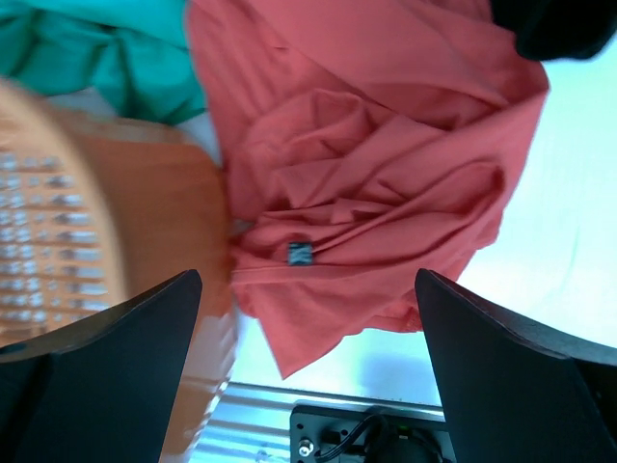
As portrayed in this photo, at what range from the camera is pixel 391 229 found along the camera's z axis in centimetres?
22.6

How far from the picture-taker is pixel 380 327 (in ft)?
0.919

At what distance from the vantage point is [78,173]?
135 mm

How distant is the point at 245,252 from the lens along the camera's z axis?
26.1 centimetres

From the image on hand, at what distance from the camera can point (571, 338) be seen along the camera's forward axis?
0.269 feet

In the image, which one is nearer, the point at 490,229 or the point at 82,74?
the point at 490,229

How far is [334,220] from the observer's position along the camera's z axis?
231 mm

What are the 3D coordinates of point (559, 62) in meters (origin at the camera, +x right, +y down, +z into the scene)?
(0.162, -0.113, 0.241)

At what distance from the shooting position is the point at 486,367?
0.092 meters

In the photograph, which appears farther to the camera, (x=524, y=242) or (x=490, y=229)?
(x=524, y=242)

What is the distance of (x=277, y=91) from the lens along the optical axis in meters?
0.253

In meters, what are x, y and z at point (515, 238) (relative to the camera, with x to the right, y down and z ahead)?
(0.150, 0.002, 0.273)

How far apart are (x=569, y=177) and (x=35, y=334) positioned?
475 millimetres

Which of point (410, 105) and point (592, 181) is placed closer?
point (410, 105)

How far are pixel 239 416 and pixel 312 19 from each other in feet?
1.116

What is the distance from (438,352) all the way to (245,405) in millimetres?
280

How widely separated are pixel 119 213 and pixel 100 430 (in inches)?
3.39

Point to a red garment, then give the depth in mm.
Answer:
(386, 174), 222 mm
